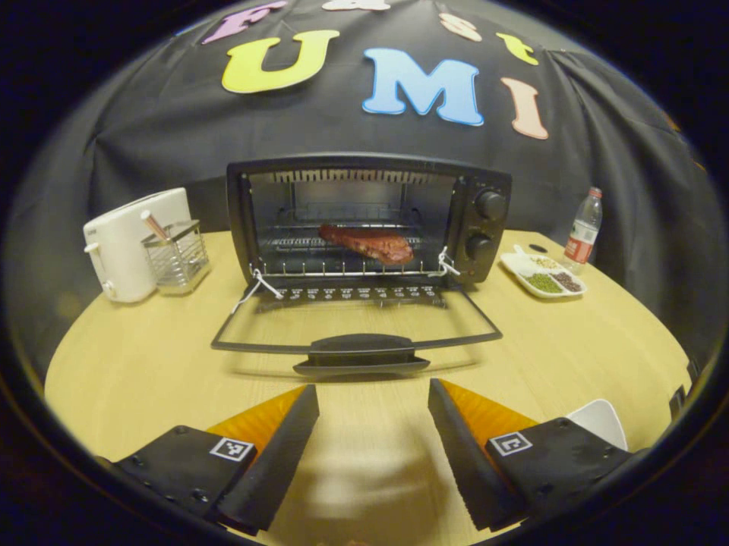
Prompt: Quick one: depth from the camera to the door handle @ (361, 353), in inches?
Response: 8.3in.

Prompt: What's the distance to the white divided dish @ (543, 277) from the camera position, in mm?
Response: 392mm.

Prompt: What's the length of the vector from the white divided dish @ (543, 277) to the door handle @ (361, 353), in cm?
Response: 41.1cm.

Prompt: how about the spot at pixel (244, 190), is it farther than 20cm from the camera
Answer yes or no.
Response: Yes.

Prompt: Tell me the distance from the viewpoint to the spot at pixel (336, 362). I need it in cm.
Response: 21.4cm.

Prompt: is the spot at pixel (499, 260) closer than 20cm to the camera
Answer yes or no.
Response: No.

